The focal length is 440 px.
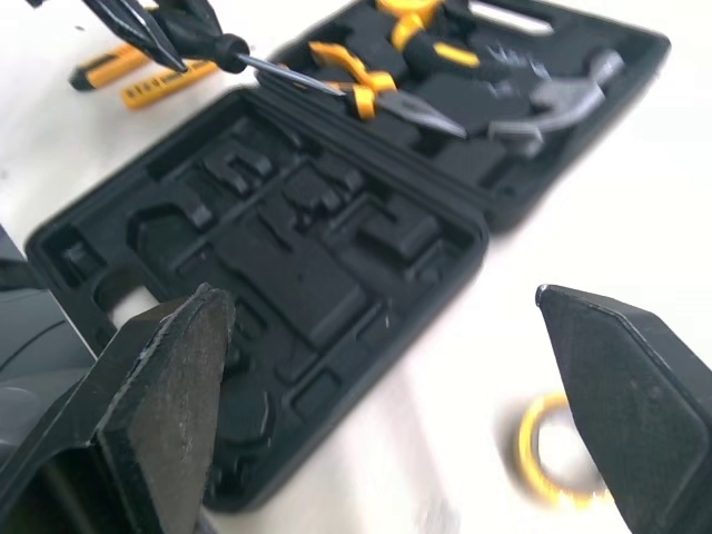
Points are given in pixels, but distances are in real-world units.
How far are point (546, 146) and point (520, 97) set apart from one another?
1.69 inches

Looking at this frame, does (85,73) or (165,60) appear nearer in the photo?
(165,60)

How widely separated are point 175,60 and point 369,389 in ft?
0.75

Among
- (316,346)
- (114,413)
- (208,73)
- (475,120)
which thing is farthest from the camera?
(208,73)

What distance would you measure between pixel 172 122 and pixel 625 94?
1.016ft

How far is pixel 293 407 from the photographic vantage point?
193 millimetres

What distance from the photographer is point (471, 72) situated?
283 millimetres

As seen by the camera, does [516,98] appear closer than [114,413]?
No

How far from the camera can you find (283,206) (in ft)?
0.83

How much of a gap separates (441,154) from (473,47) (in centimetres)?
10.9

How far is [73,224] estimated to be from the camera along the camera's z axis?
271 millimetres

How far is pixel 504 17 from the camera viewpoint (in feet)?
1.06

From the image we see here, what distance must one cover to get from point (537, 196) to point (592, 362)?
6.51 inches

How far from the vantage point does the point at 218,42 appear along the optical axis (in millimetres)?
269

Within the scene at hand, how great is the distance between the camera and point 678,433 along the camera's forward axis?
59mm

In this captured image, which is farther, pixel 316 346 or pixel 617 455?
pixel 316 346

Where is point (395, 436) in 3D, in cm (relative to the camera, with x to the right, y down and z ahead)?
(1.7, 7.3, 19.1)

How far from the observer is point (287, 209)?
0.824 feet

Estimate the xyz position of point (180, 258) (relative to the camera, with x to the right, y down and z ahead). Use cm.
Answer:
(-10.4, -0.8, 25.6)

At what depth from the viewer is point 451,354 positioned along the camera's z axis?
20.7cm

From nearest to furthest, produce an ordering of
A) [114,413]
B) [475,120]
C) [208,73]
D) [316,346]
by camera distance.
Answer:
[114,413] → [316,346] → [475,120] → [208,73]

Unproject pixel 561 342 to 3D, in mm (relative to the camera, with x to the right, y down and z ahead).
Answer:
(44, 15, 92)

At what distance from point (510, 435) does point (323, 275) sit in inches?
4.47
